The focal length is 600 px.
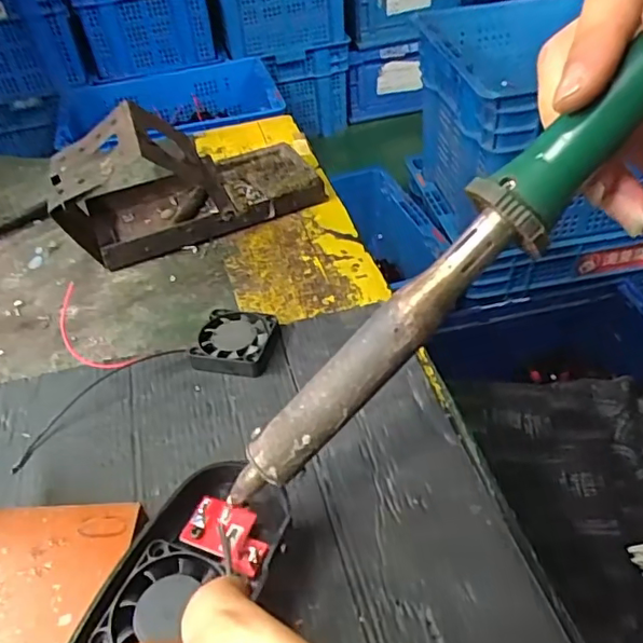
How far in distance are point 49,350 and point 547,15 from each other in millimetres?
1224

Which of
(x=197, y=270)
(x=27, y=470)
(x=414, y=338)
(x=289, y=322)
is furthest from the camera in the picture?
(x=197, y=270)

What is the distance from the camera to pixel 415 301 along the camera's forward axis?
0.206m

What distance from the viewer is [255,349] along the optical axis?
1.051 feet

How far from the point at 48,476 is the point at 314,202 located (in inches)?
9.90

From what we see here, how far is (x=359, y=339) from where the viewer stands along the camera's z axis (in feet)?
0.688

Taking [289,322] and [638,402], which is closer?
[289,322]

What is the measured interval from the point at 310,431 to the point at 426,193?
1086 mm

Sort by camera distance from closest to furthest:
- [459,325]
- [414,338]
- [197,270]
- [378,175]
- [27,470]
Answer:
[414,338], [27,470], [197,270], [459,325], [378,175]

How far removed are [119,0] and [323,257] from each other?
1592mm

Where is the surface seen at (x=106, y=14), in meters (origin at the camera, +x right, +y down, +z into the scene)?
(-0.592, -0.844, 1.660)

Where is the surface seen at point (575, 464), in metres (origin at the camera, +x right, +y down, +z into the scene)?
(0.176, 0.099, 0.419)

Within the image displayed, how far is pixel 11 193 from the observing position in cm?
48.1

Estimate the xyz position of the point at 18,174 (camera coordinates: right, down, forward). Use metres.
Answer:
(-0.251, -0.122, 0.500)

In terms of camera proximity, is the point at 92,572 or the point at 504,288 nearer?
the point at 92,572

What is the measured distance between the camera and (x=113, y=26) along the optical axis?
168.4cm

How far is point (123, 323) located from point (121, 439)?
9.2 cm

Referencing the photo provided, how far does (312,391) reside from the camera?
213 mm

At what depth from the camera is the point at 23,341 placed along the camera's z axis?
360 mm

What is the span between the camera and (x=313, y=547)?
0.804 ft

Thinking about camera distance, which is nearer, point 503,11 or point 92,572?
point 92,572

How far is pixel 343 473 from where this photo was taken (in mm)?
269

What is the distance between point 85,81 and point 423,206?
1111mm
